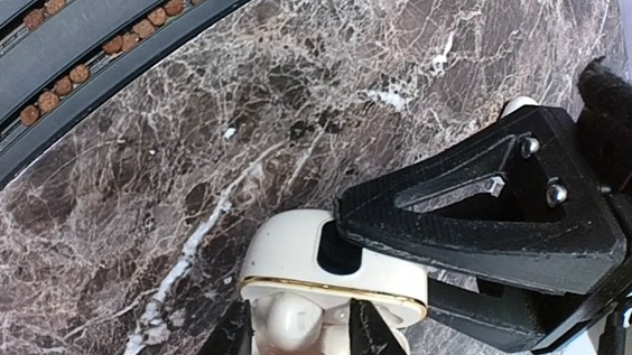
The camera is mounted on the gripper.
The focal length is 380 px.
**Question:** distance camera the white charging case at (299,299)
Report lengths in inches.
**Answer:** 4 inches.

